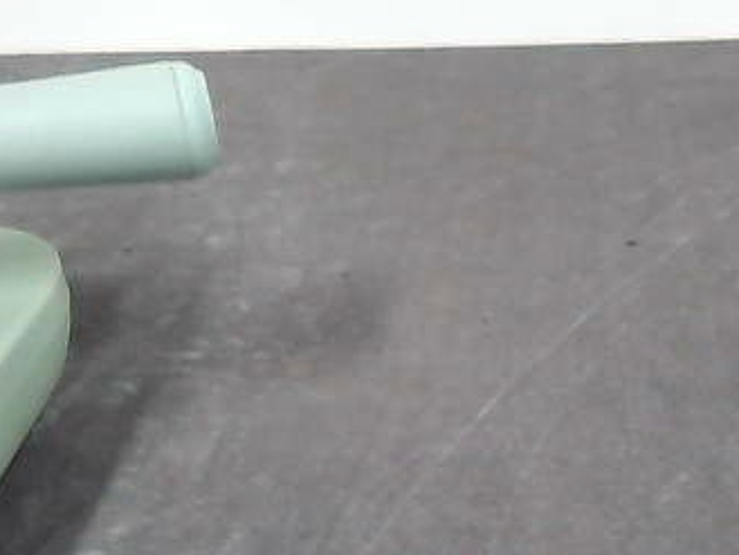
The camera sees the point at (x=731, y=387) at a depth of 345 mm.
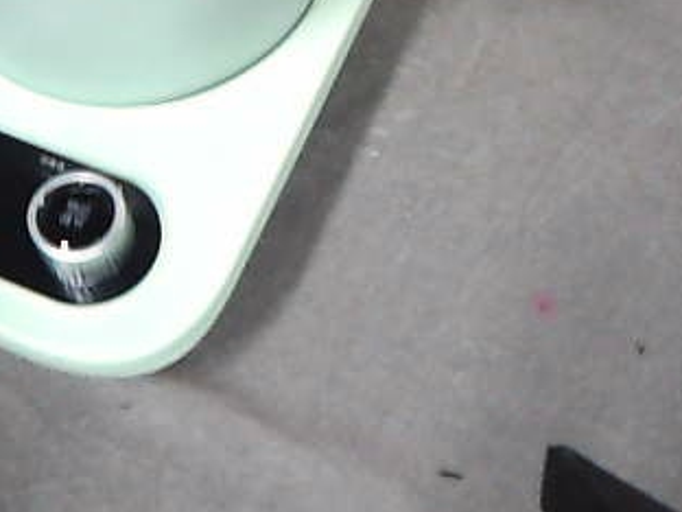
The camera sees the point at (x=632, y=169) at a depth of 414 mm.
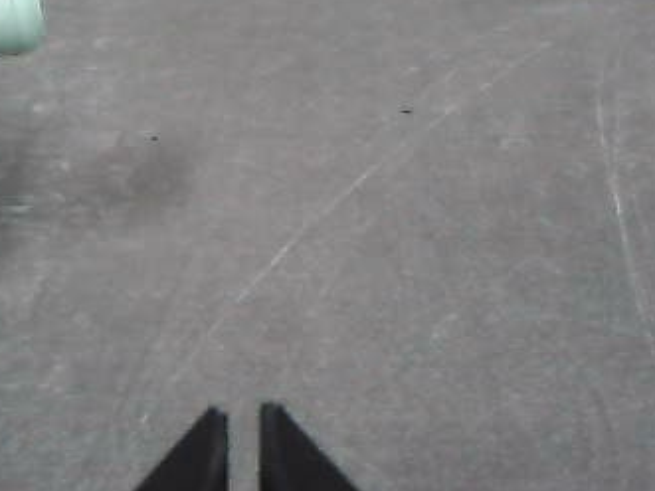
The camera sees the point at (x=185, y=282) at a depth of 334 mm.
